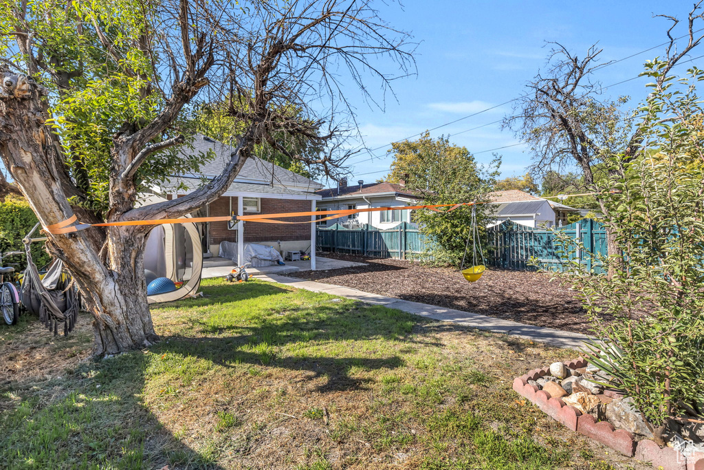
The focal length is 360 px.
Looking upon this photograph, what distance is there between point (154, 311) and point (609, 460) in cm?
702

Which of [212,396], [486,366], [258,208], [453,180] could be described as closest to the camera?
[212,396]

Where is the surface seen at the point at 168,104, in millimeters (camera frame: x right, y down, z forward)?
(-2409, -1709, 4746)

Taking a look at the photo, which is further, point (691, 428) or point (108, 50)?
point (108, 50)

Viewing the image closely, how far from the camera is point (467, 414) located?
301 cm

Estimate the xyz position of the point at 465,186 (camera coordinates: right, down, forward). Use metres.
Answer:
(3.99, -1.72, 12.73)

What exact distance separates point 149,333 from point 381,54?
16.2 feet

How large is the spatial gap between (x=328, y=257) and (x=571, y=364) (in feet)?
46.4

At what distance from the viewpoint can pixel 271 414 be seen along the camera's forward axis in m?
3.06

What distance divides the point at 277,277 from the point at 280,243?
4.92m

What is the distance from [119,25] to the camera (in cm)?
561

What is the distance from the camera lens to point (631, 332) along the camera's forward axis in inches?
98.8

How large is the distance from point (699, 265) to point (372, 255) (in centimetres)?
1594

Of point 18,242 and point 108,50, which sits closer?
point 108,50

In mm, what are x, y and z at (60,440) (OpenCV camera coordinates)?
(-2213, 1553, 2736)

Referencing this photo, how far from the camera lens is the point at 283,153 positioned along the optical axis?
19.1 ft

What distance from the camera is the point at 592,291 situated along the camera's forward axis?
2.60 metres

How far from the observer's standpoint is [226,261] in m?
13.2

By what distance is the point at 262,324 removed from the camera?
581 centimetres

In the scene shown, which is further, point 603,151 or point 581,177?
point 581,177

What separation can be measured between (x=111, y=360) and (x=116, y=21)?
4759mm

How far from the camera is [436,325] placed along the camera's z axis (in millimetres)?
5852

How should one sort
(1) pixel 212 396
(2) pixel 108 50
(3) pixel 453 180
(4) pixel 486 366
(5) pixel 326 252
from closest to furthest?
1. (1) pixel 212 396
2. (4) pixel 486 366
3. (2) pixel 108 50
4. (3) pixel 453 180
5. (5) pixel 326 252
